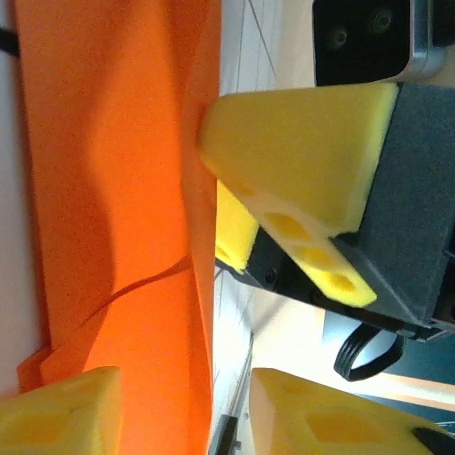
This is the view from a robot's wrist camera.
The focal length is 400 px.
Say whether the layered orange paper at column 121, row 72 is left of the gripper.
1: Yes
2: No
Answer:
1
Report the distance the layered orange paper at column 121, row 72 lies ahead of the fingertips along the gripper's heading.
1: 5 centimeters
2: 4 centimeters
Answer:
2
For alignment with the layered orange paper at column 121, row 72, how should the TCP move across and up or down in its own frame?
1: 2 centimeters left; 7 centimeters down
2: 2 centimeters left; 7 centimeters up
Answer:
2
